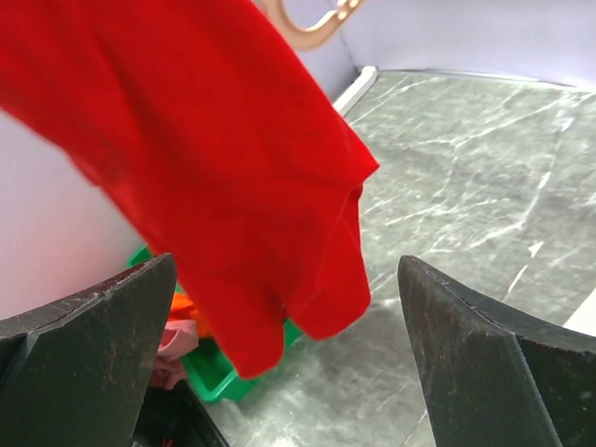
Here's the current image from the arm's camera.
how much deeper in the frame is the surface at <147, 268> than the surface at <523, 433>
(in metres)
Around 0.057 m.
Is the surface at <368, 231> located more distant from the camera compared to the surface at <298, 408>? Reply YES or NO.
YES.
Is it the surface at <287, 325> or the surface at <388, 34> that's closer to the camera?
The surface at <287, 325>.
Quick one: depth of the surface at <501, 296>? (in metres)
Around 0.453 m.
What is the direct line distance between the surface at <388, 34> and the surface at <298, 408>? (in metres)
Around 0.718 m.
